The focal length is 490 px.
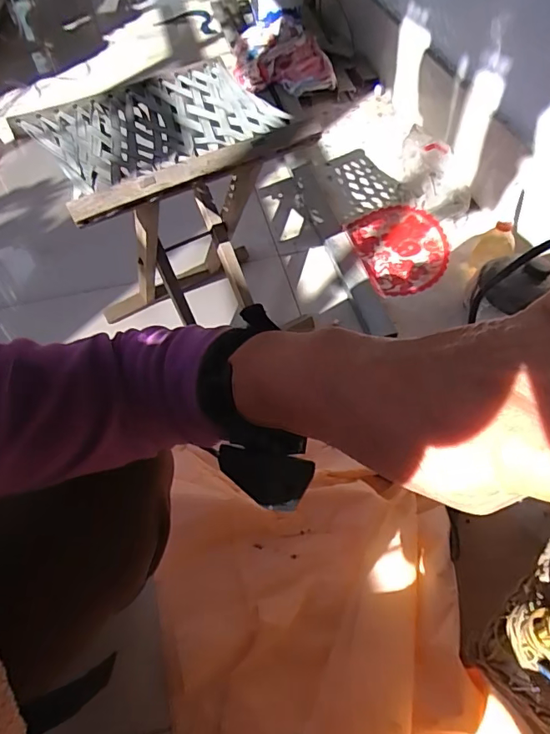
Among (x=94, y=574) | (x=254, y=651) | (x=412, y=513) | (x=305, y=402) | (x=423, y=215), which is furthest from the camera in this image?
(x=423, y=215)

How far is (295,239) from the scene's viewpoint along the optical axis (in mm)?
1199

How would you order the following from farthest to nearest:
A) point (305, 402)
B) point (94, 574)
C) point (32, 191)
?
point (32, 191) → point (94, 574) → point (305, 402)

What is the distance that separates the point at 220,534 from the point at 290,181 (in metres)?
0.989

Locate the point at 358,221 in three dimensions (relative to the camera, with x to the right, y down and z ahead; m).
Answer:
(0.211, -0.367, 1.217)

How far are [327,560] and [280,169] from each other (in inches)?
42.45

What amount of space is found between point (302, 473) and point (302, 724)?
476mm

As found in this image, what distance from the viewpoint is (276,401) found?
227 mm

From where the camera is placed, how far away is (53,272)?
1304 millimetres

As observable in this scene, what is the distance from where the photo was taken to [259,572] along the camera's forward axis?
70.2cm

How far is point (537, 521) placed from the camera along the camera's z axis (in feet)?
2.365

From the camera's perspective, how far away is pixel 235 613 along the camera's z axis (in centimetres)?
67.6

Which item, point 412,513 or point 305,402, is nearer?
point 305,402

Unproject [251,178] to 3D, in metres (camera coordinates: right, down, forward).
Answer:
(-0.035, -0.282, 0.719)

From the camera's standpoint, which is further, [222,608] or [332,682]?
[222,608]

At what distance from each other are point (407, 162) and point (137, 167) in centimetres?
92.2

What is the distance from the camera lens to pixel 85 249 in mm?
1287

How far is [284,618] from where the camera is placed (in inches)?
26.07

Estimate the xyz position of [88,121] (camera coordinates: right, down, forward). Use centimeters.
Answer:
(-27.8, -36.5, 71.4)

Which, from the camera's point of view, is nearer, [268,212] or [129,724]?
[129,724]

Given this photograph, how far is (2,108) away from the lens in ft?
6.263

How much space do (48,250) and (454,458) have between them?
1363 millimetres

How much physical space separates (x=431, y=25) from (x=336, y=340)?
60.28 inches
